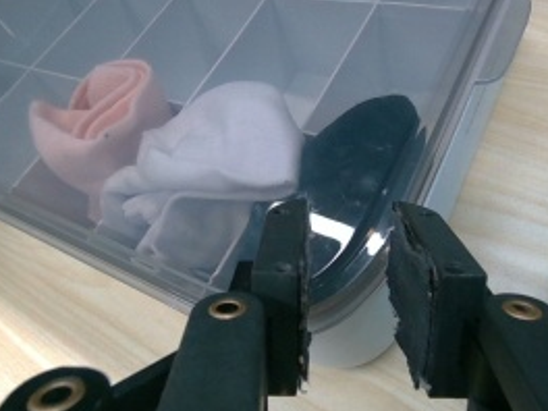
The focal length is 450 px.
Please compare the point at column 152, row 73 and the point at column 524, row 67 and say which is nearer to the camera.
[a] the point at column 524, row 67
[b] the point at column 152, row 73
[b]
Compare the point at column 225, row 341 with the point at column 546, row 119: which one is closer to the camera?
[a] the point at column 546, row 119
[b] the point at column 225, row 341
[b]
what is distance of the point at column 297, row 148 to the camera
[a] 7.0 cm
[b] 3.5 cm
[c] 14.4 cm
[c]
